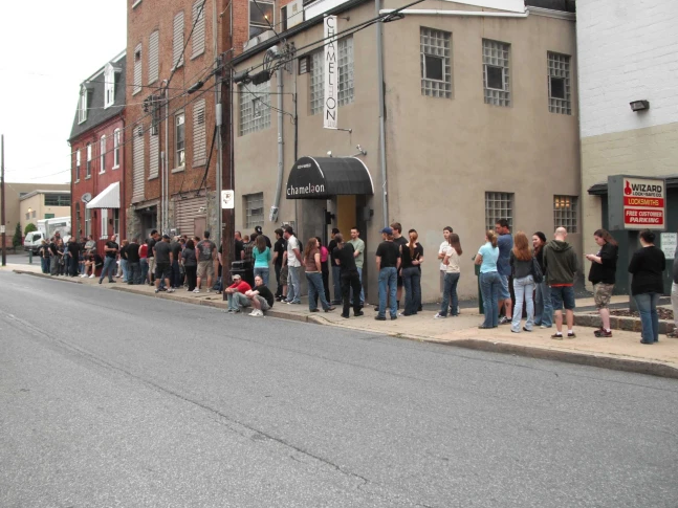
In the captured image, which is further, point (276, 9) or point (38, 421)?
point (276, 9)

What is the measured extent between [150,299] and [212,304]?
2951 mm

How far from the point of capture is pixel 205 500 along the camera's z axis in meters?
4.34

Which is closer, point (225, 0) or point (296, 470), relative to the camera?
point (296, 470)

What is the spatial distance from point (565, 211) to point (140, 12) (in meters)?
20.7

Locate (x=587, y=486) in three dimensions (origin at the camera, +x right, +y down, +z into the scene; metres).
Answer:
(1.61, 1.51, 4.57)

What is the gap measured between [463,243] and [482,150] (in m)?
2.39

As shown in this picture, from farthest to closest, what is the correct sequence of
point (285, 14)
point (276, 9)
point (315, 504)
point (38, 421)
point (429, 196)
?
point (276, 9)
point (285, 14)
point (429, 196)
point (38, 421)
point (315, 504)

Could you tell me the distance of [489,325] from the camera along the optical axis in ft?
40.8

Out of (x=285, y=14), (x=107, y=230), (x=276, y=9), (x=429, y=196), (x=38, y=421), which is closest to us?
(x=38, y=421)

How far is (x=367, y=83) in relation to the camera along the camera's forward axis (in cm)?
1638

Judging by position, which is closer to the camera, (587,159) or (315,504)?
(315,504)

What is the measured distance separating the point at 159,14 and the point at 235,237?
1398 cm

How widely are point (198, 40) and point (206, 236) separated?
28.4 feet

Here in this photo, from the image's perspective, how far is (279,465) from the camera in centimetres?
499

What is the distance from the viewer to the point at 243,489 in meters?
4.52

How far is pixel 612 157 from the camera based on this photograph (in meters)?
17.7

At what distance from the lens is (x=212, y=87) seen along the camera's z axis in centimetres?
2273

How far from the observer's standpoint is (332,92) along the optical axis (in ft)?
54.6

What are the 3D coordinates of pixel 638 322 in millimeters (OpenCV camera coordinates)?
(4883, 1110, 11533)

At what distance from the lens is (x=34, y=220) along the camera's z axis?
7225 cm

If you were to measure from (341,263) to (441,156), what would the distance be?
4062 mm

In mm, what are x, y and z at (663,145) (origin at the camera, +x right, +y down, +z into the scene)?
(7538, -2530, 16445)
